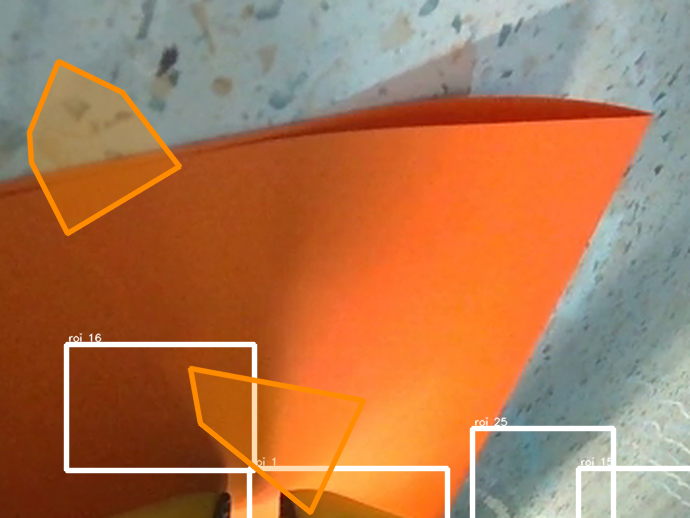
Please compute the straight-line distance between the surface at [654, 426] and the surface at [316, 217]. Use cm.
Looks like 22.2 cm.

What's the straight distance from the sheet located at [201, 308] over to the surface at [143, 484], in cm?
Close to 2.2 cm.

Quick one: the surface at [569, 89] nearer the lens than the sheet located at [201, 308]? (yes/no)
No.

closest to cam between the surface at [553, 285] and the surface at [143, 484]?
The surface at [143, 484], I think.

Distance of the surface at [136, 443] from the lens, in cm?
It's roughly 7.3 cm from the lens.

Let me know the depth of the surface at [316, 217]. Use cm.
7.5 cm from the camera.

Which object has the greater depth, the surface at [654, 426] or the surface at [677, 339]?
the surface at [654, 426]

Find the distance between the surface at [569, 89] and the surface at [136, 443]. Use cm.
The distance is about 7.1 cm.

